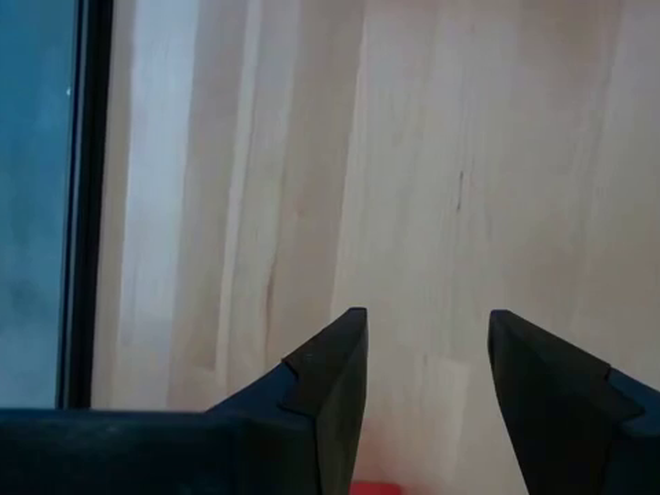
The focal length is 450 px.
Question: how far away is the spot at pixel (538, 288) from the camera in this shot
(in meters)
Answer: 0.222 m.

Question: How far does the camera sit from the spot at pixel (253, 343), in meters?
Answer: 0.322 m.

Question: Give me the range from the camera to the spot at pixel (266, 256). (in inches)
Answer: 12.4 in.

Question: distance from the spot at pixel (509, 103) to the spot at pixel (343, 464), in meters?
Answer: 0.208 m.

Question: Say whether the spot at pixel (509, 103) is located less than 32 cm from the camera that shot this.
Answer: Yes.

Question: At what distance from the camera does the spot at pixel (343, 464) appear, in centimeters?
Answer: 8.1 cm.

